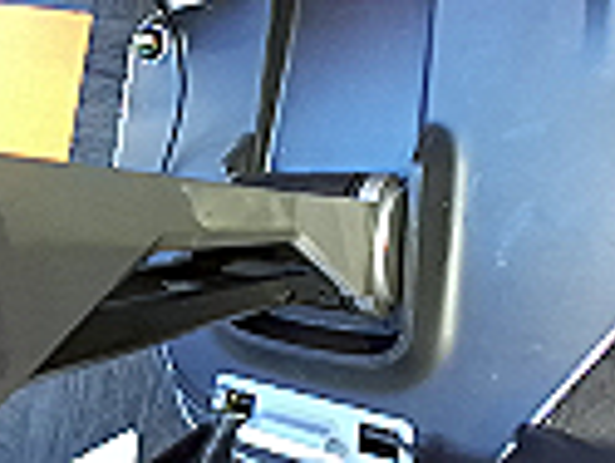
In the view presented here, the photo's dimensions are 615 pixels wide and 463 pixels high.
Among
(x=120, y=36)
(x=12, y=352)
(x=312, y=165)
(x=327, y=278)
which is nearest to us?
(x=12, y=352)

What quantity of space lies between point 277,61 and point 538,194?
330 millimetres

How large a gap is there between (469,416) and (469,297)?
0.101 m

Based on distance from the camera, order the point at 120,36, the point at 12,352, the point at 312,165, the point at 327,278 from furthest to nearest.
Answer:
1. the point at 120,36
2. the point at 312,165
3. the point at 327,278
4. the point at 12,352

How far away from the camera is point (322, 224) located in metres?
0.285

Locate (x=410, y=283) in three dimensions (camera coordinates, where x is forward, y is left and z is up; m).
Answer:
(0.382, -0.091, -0.046)

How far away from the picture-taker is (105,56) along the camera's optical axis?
983 millimetres

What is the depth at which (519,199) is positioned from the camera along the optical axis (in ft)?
1.220

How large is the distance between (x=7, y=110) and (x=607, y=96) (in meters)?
1.306

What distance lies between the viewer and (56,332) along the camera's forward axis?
0.426 ft

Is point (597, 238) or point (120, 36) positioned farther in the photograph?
point (120, 36)

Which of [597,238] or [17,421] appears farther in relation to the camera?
[17,421]

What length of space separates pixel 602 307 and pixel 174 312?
1.070 feet

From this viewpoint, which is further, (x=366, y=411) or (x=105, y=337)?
(x=366, y=411)

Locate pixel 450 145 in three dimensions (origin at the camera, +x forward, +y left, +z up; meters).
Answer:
(0.399, -0.132, 0.079)

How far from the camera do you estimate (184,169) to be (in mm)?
544

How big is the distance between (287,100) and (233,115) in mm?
68

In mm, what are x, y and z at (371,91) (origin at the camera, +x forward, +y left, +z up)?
(477, -71, 155)

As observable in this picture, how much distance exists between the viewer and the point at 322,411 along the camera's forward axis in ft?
1.400

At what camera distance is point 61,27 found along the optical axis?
1.040m

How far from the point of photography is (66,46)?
103.6 centimetres

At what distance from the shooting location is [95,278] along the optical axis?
0.141 metres

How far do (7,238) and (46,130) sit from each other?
1.144 m
